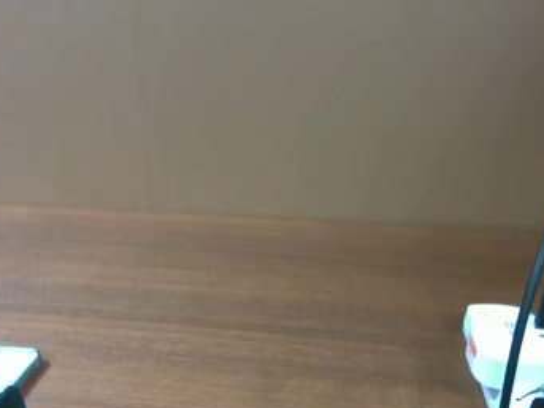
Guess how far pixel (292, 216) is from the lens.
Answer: The z-distance from the camera to pixel (292, 216) is 0.645 m.
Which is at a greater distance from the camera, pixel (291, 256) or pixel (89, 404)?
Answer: Ranking pixel (291, 256) and pixel (89, 404) by depth, the farther comes out as pixel (291, 256).
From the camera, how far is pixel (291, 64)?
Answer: The distance between the camera and pixel (291, 64) comes out to 0.574 m.
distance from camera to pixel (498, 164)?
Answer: Seen from the camera, pixel (498, 164) lies at a depth of 0.592 m.
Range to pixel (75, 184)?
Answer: The camera sees pixel (75, 184) at a depth of 0.661 m.
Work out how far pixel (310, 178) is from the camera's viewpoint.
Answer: From where the picture was taken, pixel (310, 178) is about 0.624 m away.
